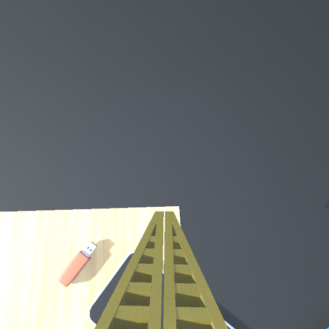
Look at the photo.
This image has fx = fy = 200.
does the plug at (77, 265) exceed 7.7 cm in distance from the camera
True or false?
True.
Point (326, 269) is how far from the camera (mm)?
It's roughly 234 mm from the lens.
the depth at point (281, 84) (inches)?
About 12.9 in from the camera.
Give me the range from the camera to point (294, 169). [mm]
Estimated at 275 mm.
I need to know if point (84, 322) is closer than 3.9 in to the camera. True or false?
False.
